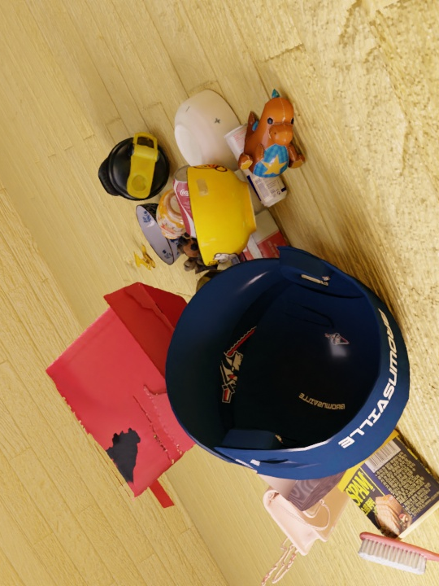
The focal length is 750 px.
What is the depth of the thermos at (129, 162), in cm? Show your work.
Edges: (98, 168), (170, 168)
Actual span across the view ≈ 11.4 cm
Apparent span = 170 - 98 = 72 px
Depth = focal length · actual span / apparent span = 750 · 11.4 / 72 = 118.8 cm
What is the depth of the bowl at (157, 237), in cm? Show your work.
Edges: (139, 204), (173, 263)
Actual span across the view ≈ 11.4 cm
Apparent span = √((173 - 139)² + (263 - 204)²) = 68 px
Depth = focal length · actual span / apparent span = 750 · 11.4 / 68 = 125.7 cm
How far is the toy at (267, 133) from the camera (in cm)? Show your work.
Edges: (273, 90), (273, 176)
Actual span across the view ≈ 9.0 cm
Apparent span = 176 - 90 = 86 px
Depth = focal length · actual span / apparent span = 750 · 9.0 / 86 = 78.5 cm
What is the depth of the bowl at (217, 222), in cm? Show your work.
Edges: (204, 165), (220, 262)
Actual span across the view ≈ 11.4 cm
Apparent span = √((220 - 204)² + (262 - 165)²) = 98 px
Depth = focal length · actual span / apparent span = 750 · 11.4 / 98 = 87.2 cm
